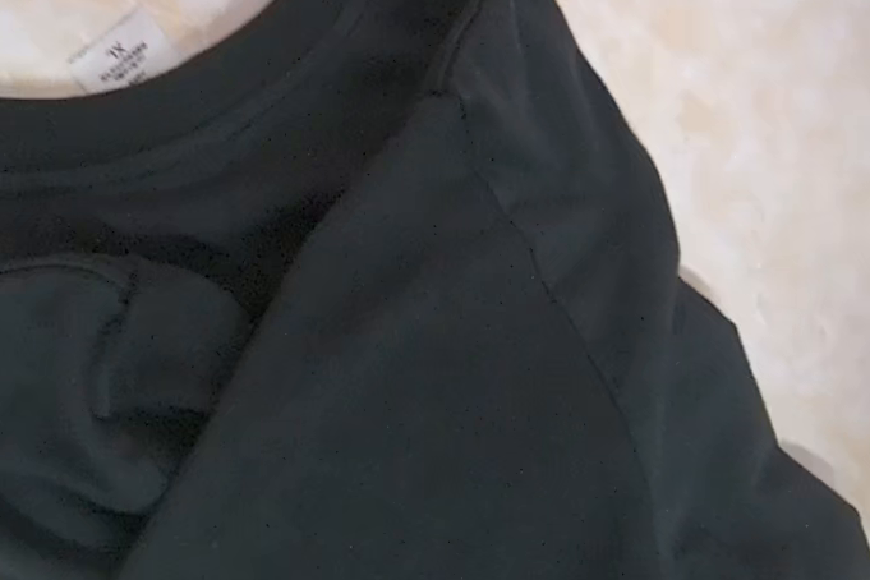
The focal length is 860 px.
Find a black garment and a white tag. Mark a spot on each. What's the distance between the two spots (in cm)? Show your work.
Black garment: pixel (286, 357), depth ≈ 25.1 cm
White tag: pixel (125, 59), depth ≈ 26.6 cm
Difference across the image ≈ 9.8 cm
Depth difference = 26.6 − 25.1 = 1.5 cm
Distance = √(difference across the image² + depth difference²) = √(9.8² + 1.5²) = 9.9 cm
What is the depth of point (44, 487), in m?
0.234
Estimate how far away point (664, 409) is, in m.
0.299
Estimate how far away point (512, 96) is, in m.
0.278
